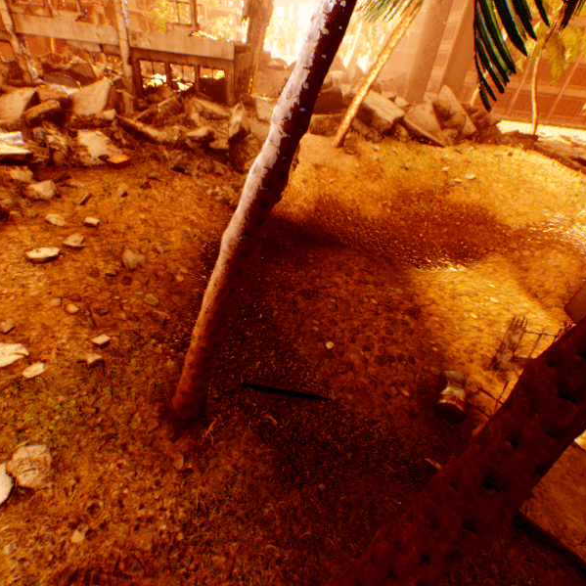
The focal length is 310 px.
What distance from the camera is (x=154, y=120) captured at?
1175 cm

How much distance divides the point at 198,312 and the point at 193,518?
13.1ft

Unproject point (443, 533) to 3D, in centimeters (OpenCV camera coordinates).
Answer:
(93, 149, 197)

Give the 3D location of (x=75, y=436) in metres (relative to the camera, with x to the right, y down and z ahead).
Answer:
(-2.82, 1.86, 4.08)

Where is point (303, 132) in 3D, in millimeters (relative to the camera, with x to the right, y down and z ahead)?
(107, -1626, 3147)

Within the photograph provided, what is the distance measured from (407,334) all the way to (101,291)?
7.61 metres

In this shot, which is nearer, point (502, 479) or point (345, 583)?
point (502, 479)

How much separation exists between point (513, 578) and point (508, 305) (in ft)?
28.6

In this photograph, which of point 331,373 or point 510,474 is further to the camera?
point 331,373

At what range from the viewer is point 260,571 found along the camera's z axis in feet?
11.5

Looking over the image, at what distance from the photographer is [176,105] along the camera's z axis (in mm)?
12506

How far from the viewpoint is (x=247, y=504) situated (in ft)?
12.9

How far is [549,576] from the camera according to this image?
413cm

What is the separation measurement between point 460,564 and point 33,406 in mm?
5993

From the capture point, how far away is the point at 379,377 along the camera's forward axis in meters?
7.28

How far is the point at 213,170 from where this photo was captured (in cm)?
1095

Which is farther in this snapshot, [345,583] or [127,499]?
[127,499]

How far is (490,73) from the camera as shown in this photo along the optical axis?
1.74 metres

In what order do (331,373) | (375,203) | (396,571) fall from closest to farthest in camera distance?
(396,571), (331,373), (375,203)

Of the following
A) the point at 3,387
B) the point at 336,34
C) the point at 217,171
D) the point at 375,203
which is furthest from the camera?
the point at 375,203

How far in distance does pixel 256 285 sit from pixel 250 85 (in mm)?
21648

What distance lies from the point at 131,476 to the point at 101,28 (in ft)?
61.3

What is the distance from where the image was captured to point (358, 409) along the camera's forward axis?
6.38 metres
